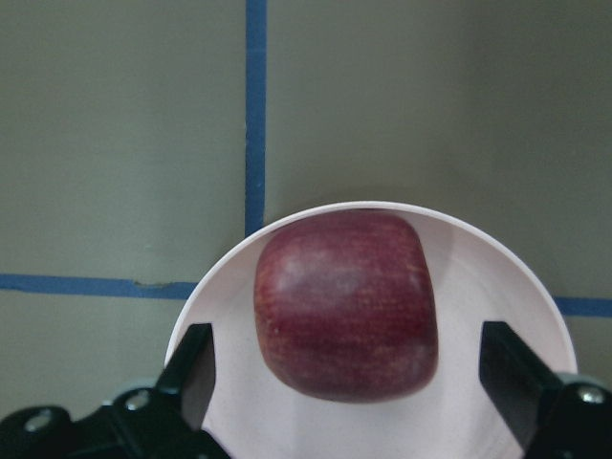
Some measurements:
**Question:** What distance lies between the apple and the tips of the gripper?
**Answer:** 1.8 cm

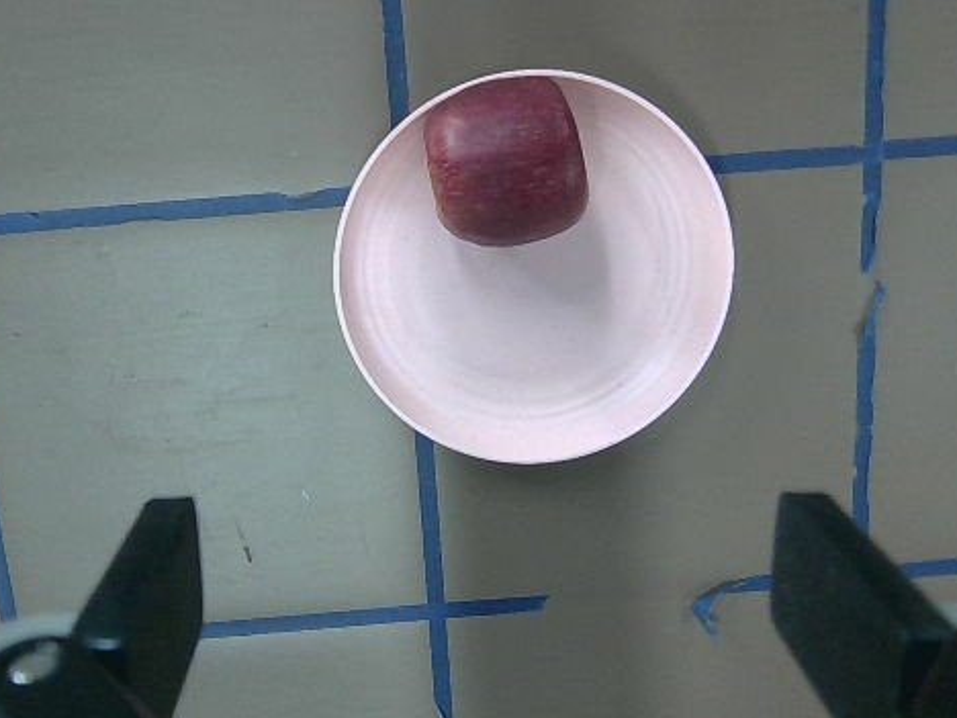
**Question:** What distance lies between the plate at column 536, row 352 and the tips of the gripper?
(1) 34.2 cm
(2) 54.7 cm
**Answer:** 1

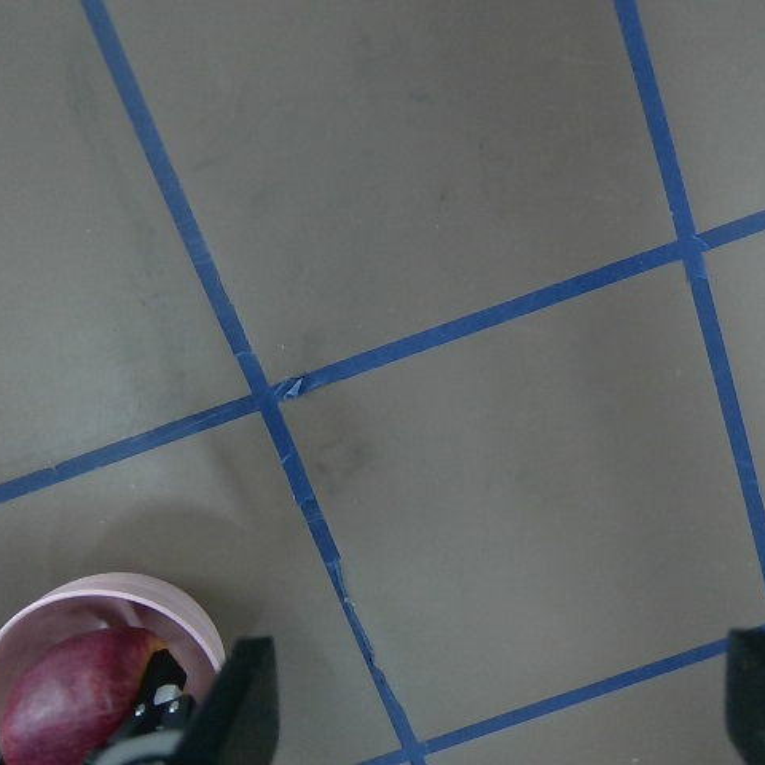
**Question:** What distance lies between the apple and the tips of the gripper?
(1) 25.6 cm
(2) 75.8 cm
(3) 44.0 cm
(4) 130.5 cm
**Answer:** 1

